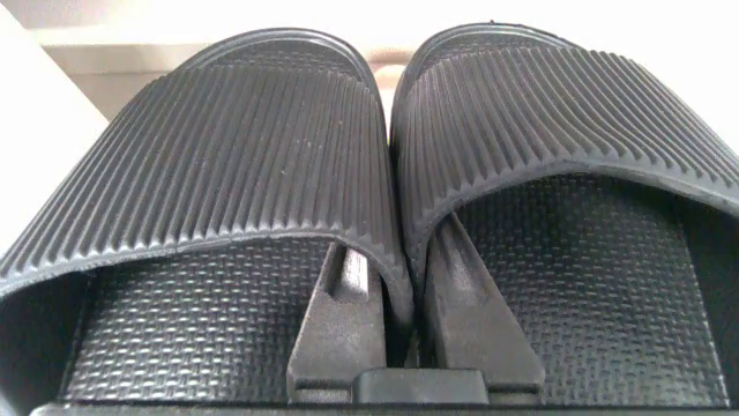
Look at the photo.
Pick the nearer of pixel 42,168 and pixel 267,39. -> Pixel 267,39 is nearer the lens.
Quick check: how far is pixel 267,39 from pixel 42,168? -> 183 mm or so.
